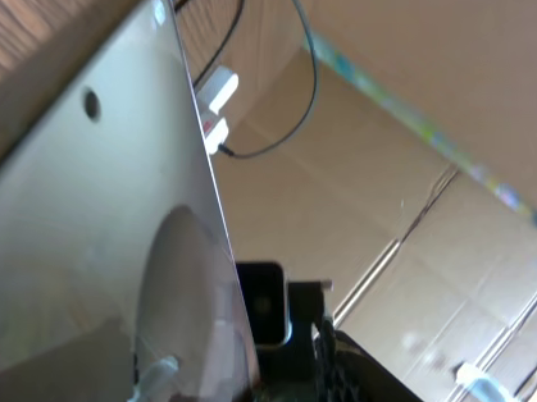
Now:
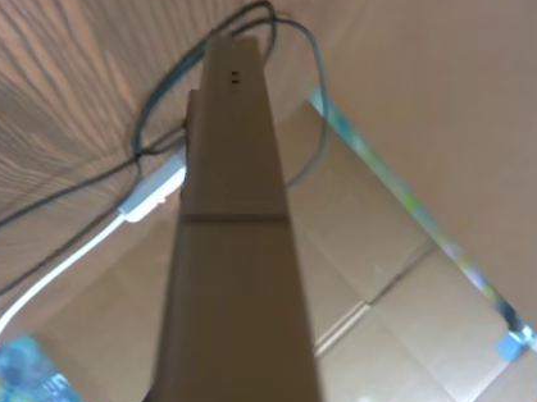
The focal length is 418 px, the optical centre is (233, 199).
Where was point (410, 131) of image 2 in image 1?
[412, 55]
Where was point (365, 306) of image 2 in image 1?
[397, 244]
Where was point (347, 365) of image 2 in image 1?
[387, 304]
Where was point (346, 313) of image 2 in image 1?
[378, 253]
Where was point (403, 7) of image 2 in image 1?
out of view
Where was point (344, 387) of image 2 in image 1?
[387, 326]
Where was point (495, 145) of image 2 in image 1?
[503, 51]
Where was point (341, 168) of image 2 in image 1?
[348, 109]
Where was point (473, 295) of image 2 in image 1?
[506, 213]
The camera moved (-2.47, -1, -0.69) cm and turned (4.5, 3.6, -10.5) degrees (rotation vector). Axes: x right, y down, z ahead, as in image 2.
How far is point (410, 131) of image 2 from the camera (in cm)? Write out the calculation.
Match in image 1: (412, 55)
Lens distortion: small
Without the rotation = (412, 55) rotated by (-4.5, -3.6, 10.5) degrees = (398, 125)
Parallax in x = 398 − 410 = -12 px
Pixels from centre = 398 − 233 = 165 px
Depth = (focal length × move right − pixels from centre × move ahead) / parallax = (418 × (-2.47) − 165 × (-0.69)) / (-12) = (-1032.46 − (-113.85)) / (-12) = -918.61 / (-12) = 76.6 cm
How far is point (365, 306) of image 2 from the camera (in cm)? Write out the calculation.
Match in image 1: (397, 244)
Lens distortion: small
Without the rotation = (397, 244) rotated by (-4.5, -3.6, 10.5) degrees = (356, 303)
Parallax in x = 356 − 365 = -9 px, too small to triangulate
Depth by eye ≈ 93.5 cm
